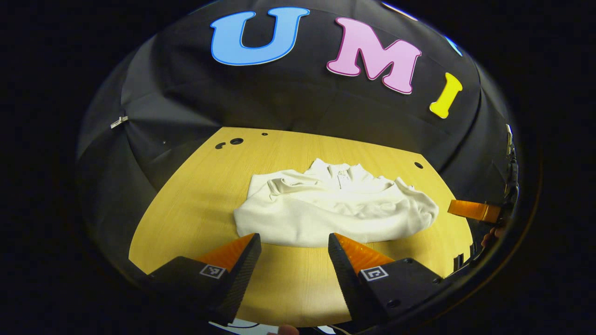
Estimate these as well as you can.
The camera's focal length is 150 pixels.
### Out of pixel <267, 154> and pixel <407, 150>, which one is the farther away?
Pixel <407, 150>.

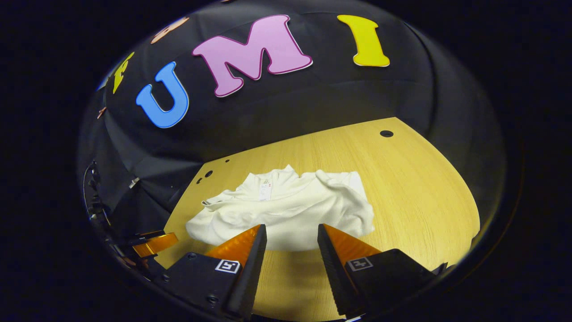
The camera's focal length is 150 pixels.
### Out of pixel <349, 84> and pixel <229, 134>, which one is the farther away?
Pixel <229, 134>.

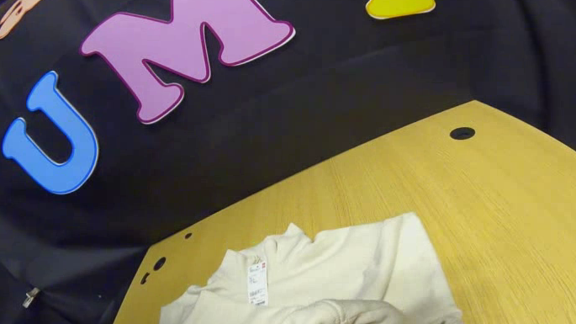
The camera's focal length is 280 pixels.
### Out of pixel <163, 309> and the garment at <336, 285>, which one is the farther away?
Pixel <163, 309>.

